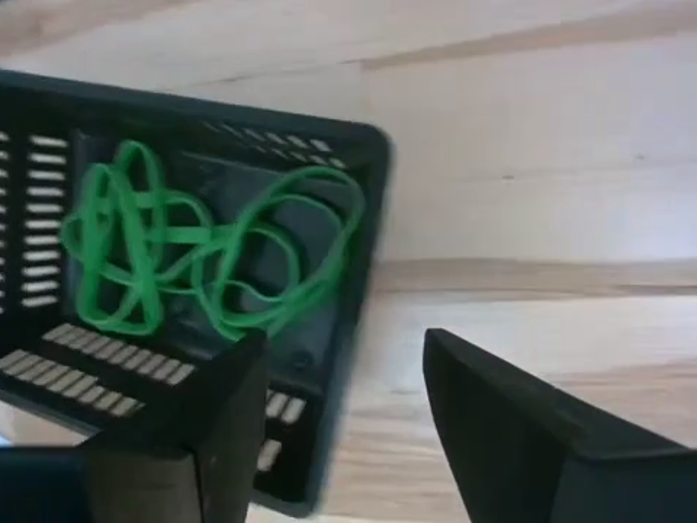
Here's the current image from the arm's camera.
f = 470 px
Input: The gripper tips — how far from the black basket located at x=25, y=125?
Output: 16.4 centimeters
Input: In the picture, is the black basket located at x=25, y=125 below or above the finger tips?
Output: above
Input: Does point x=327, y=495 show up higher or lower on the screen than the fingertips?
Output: lower
